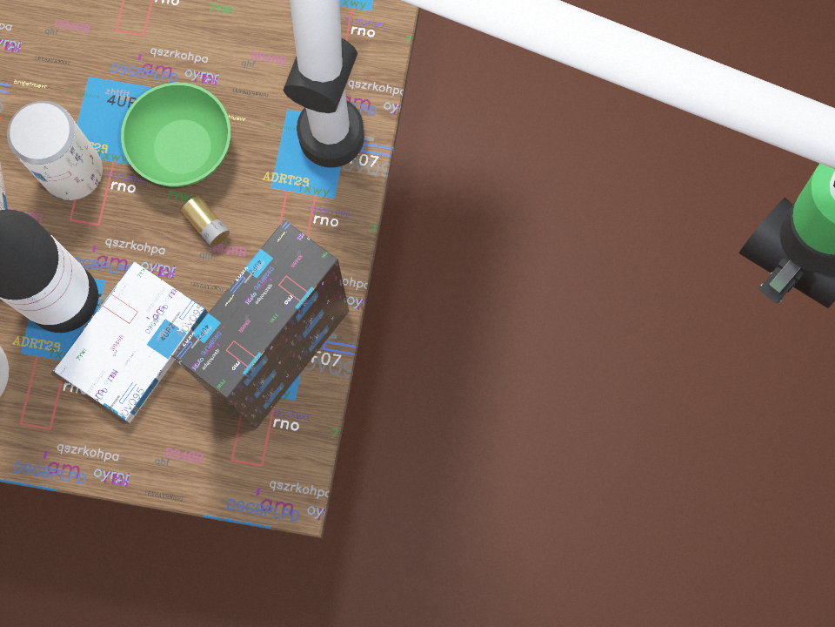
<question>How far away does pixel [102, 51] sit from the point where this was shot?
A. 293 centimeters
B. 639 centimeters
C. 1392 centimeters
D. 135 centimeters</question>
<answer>D.</answer>
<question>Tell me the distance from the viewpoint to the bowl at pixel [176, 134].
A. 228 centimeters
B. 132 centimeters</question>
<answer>B.</answer>
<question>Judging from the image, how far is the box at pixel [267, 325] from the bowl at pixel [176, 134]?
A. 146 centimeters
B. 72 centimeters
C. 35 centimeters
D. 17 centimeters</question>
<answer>C.</answer>
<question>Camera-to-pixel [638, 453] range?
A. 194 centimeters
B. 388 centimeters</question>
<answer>A.</answer>
